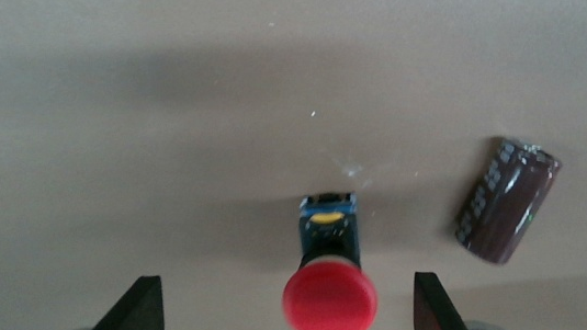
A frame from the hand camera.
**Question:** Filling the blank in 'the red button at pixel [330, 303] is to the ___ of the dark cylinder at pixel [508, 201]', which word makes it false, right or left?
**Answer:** right

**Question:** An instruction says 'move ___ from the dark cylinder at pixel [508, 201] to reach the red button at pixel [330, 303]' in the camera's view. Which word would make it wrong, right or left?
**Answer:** right

